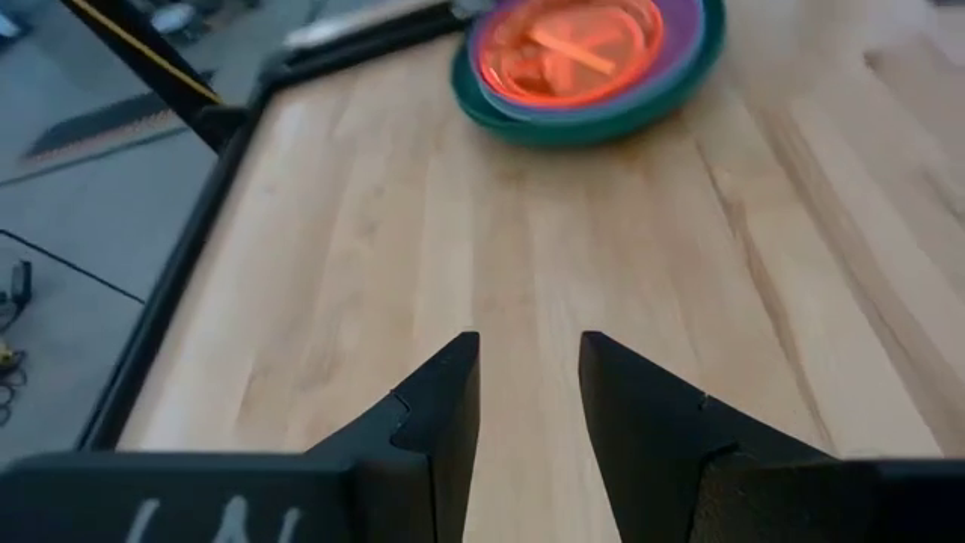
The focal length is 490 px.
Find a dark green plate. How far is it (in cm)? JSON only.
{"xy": [520, 133], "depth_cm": 41.7}
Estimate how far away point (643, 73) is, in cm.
39.6
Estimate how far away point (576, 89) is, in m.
0.409
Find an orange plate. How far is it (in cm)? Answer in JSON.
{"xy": [567, 50], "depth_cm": 43.7}
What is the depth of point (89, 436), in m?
0.382
